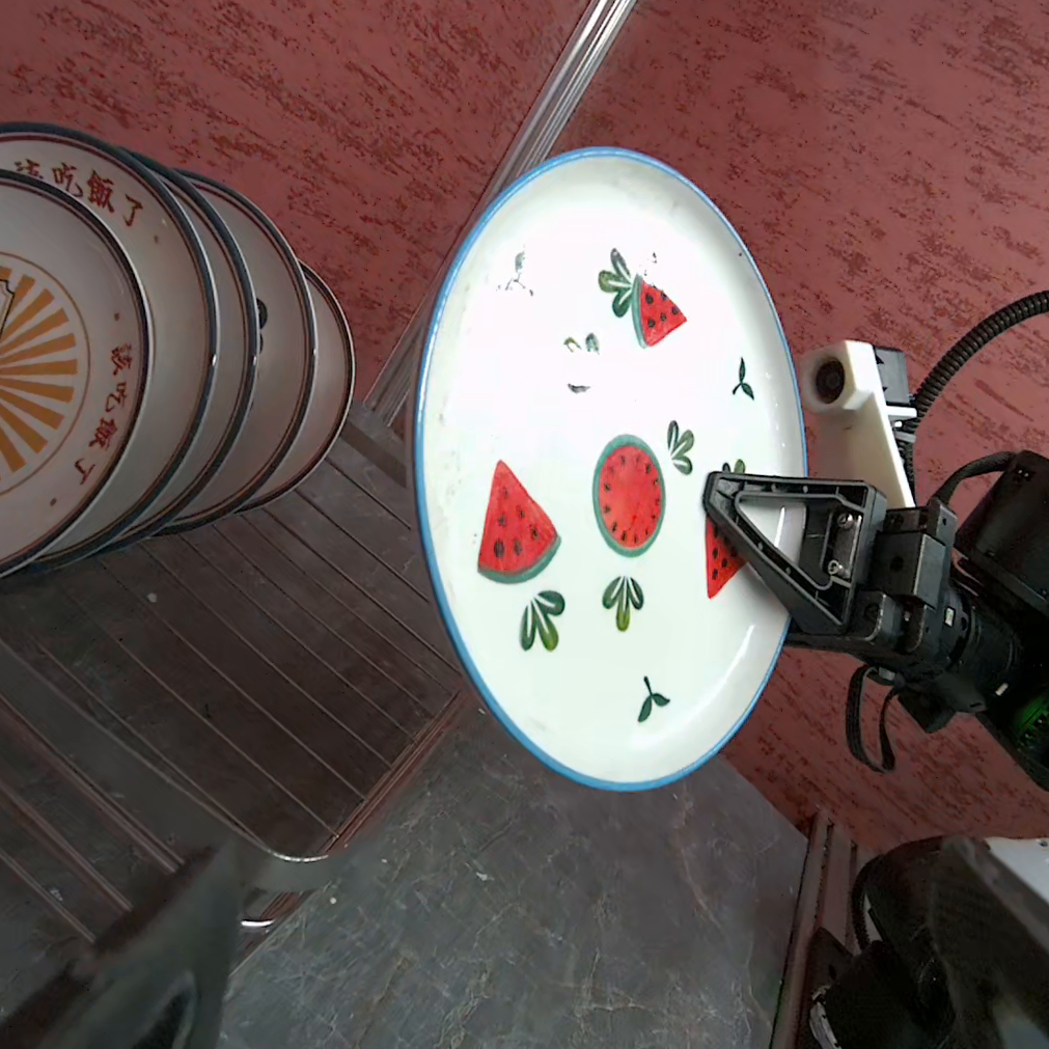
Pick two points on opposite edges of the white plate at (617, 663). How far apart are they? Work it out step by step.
Real size ≈ 19.6 cm
Edge pixels: (572, 776), (641, 155)
Size in pixels = √((641 − 572)² + (776 − 155)²) = 625 px
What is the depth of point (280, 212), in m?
0.693
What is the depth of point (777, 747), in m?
0.788
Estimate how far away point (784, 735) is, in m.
0.785
